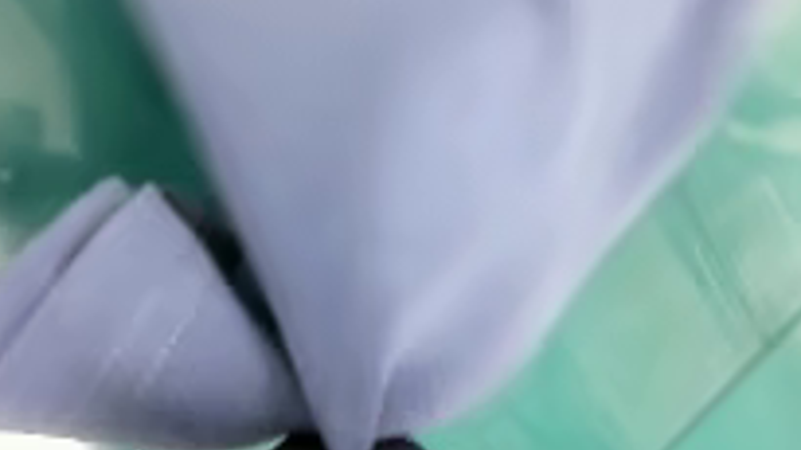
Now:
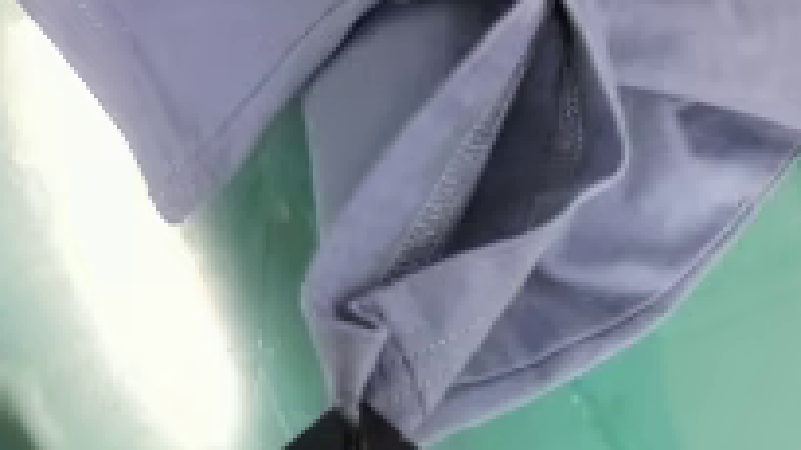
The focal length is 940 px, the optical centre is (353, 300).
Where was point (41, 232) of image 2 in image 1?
out of view
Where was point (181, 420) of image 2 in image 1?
out of view
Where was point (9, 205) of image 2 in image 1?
out of view
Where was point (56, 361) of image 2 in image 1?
out of view
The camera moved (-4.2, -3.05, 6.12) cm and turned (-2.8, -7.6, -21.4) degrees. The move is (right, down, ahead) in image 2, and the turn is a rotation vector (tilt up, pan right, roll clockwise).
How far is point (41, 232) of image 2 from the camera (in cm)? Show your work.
In image 1: out of view, so can't triangulate
Estimated depth ≈ 32.5 cm
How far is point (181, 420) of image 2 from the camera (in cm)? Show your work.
In image 1: out of view, so can't triangulate
Estimated depth ≈ 35.3 cm
